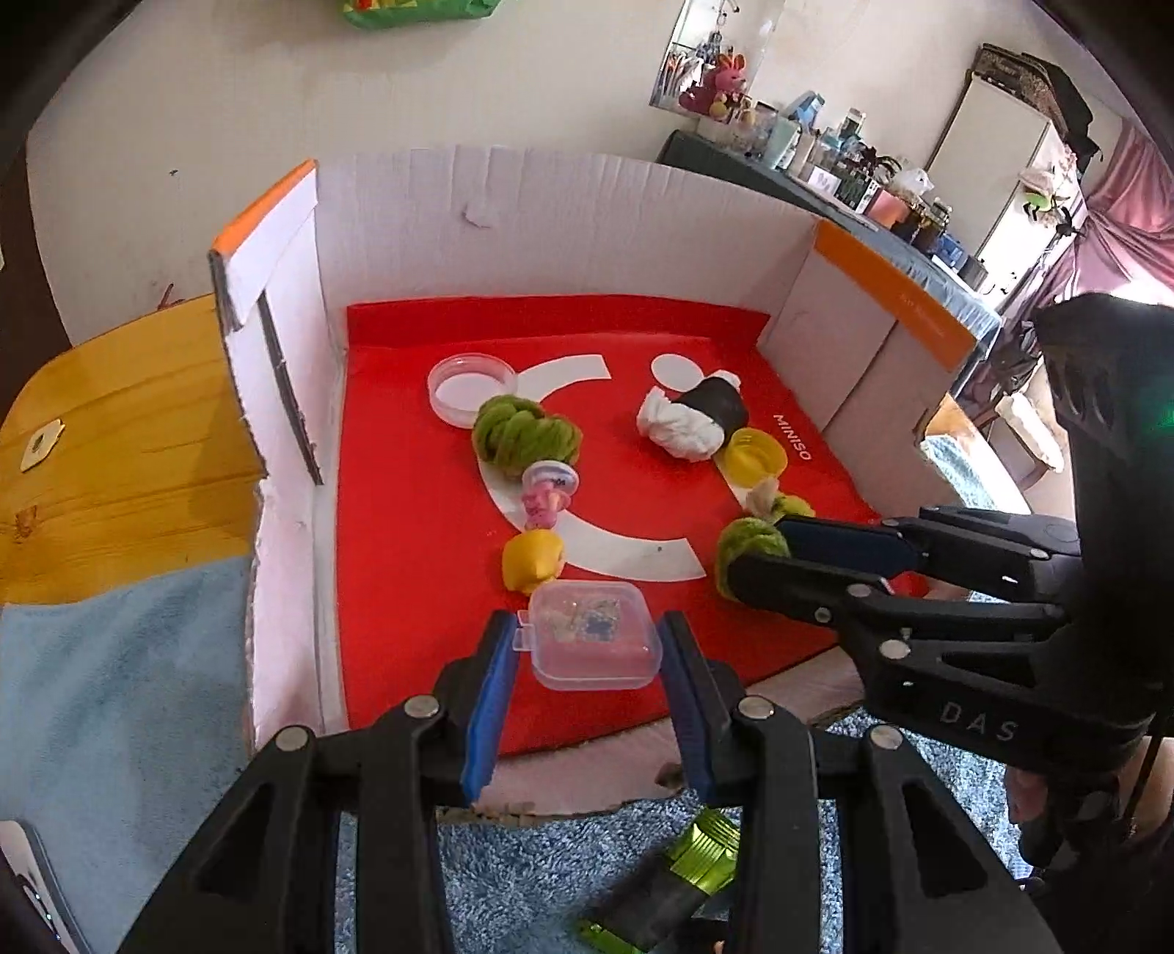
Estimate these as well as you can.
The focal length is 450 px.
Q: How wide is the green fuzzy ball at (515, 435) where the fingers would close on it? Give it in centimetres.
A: About 4.2 centimetres.
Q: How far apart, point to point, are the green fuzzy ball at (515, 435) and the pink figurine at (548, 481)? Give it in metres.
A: About 0.022 metres.
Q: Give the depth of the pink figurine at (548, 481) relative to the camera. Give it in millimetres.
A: About 162 millimetres.
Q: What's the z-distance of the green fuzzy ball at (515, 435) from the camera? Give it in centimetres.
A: About 16.4 centimetres.
